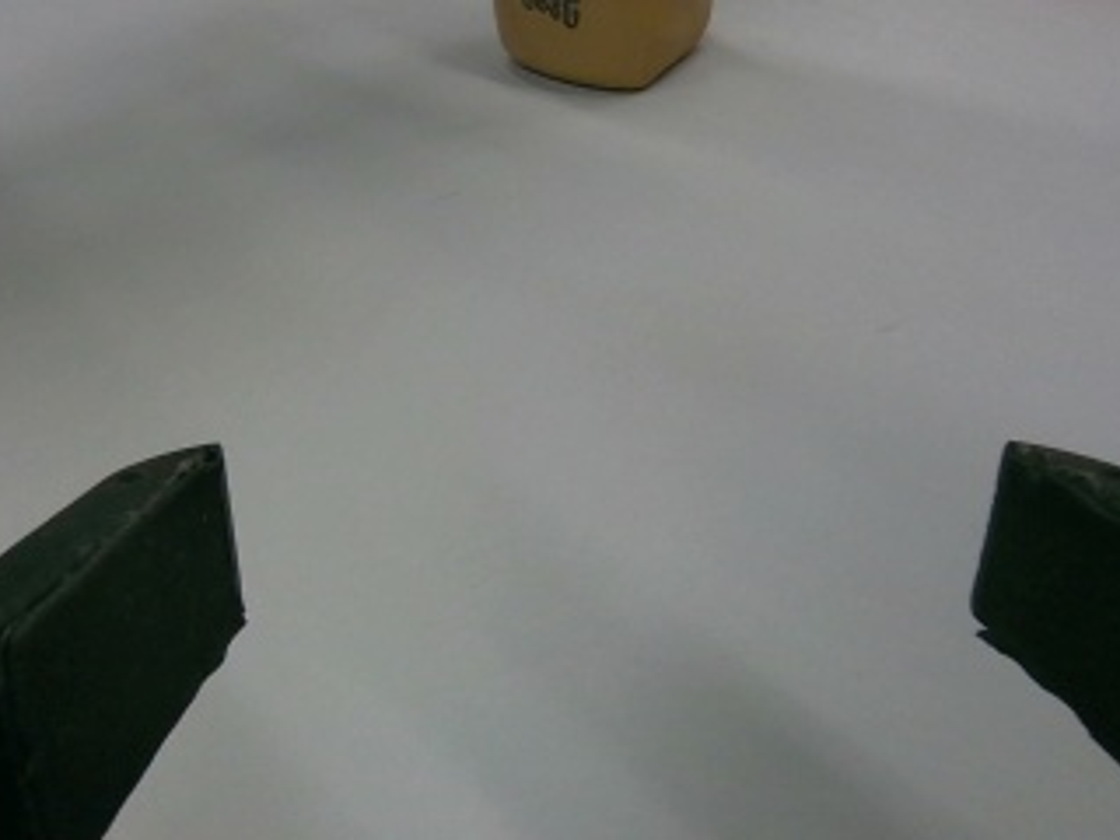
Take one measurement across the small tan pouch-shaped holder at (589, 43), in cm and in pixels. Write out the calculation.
Physical span ≈ 7.3 cm
Opposite edges: (505, 45), (694, 45)
Apparent span = 694 - 505 = 189 px
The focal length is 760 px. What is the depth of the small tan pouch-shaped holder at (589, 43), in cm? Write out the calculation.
Distance = focal length * physical span / apparent span = 760 * 7.3 / 189 = 29.4 cm
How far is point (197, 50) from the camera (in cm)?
36.4
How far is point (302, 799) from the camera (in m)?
0.13
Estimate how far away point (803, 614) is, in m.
0.15
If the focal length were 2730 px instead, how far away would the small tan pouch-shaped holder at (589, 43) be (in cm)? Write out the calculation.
Distance = focal length * physical span / apparent span = 2730 * 7.3 / 189 = 105.4 cm
